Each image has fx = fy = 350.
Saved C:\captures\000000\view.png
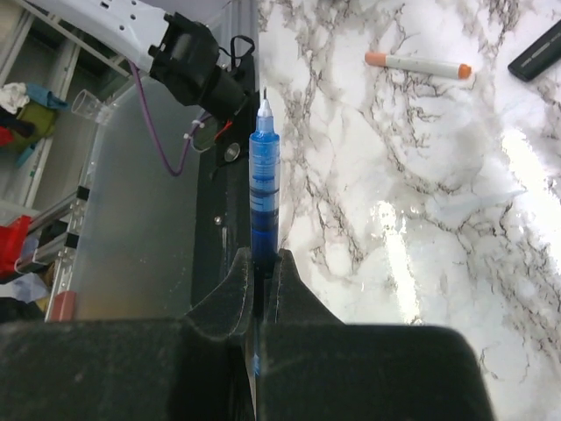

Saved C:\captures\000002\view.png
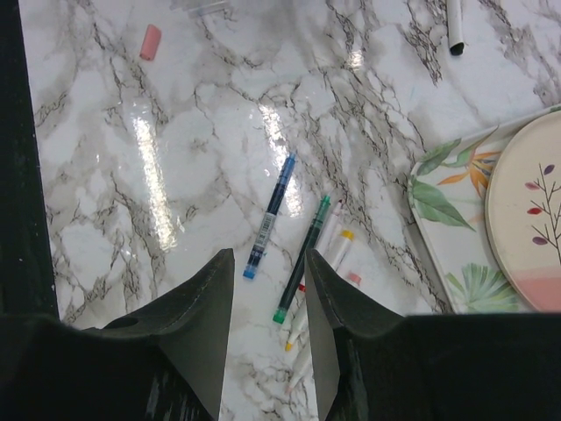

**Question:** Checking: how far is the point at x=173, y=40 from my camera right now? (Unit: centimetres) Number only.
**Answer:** 32.8

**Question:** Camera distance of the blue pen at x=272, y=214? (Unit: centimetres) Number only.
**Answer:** 29.6

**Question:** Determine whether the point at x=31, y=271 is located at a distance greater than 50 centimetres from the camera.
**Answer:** No.

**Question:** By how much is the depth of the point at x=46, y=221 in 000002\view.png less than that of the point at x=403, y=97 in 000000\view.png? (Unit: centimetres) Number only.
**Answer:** 6.1

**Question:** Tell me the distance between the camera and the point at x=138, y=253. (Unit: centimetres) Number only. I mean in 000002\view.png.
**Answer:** 29.4

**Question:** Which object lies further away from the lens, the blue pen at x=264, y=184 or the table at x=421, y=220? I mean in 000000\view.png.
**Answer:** table

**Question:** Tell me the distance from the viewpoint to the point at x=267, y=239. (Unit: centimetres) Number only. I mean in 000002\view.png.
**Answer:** 29.6

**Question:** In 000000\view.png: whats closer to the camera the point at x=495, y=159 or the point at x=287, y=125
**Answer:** point at x=495, y=159

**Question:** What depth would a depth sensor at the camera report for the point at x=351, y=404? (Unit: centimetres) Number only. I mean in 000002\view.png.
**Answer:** 6.2

